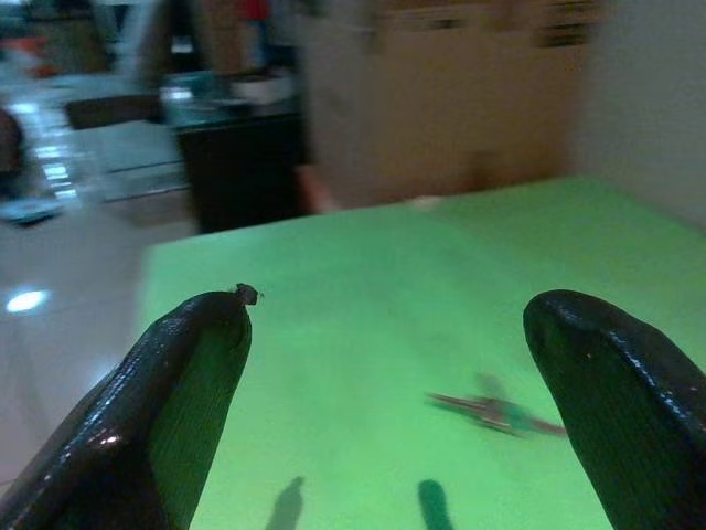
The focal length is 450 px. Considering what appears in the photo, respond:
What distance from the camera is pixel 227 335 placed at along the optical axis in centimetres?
8.7

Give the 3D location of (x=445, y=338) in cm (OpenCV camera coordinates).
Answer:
(7.1, 6.1, 37.0)

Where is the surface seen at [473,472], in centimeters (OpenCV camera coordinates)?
(6.9, 12.5, 26.9)

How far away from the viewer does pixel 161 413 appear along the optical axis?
0.063 m

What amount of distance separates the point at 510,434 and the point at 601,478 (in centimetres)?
23.0

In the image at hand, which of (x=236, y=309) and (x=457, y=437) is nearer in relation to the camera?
(x=236, y=309)

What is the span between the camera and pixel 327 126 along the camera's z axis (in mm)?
742

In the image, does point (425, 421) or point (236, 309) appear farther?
point (425, 421)

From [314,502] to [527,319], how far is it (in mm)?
209

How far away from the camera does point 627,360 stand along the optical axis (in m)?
0.069

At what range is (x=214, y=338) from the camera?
8.1 centimetres

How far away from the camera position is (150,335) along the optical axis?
76mm

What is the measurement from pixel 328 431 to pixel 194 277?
235 millimetres

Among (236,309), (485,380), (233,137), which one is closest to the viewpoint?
(236,309)

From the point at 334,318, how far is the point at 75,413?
335 millimetres

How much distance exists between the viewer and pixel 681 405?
0.197 feet

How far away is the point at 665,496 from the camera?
0.204ft
